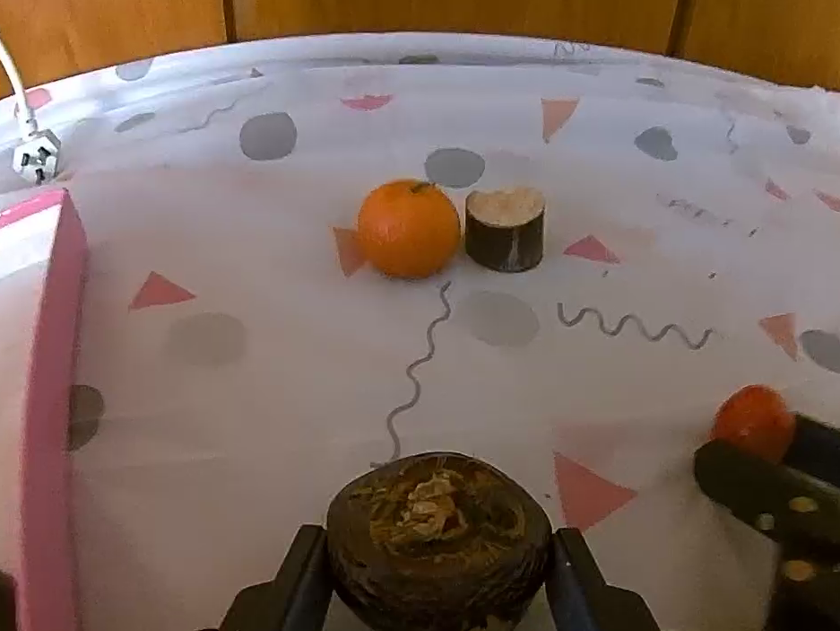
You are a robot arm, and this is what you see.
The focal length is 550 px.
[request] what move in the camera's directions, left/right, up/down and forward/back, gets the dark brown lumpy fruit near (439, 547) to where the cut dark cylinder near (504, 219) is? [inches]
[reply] Right by 1.0 inches / up by 3.8 inches / forward by 4.2 inches.
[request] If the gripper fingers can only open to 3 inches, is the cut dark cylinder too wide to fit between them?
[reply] No.
